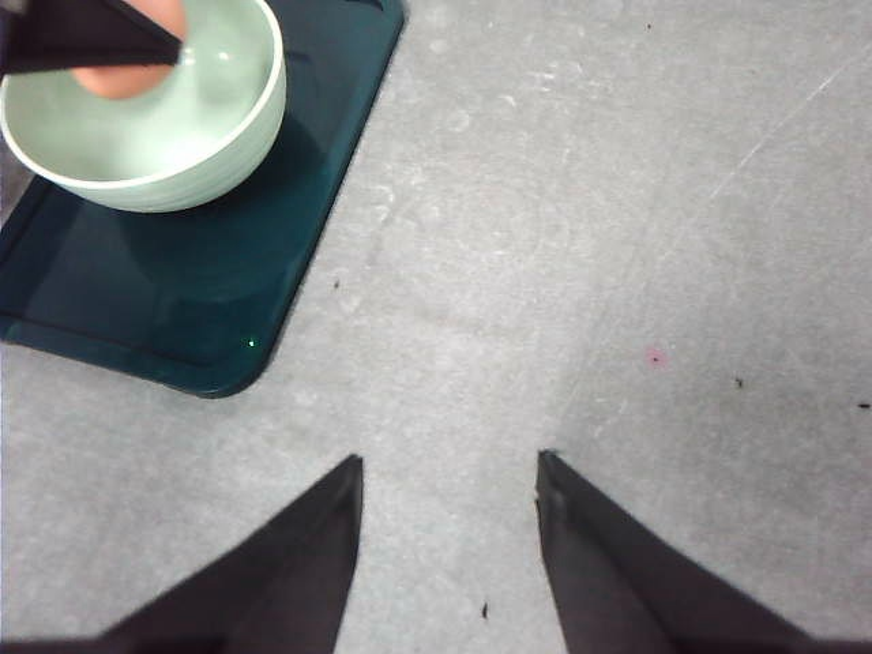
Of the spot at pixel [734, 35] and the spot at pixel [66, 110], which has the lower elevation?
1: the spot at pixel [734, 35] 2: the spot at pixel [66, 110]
1
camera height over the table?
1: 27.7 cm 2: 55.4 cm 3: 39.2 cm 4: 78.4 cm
1
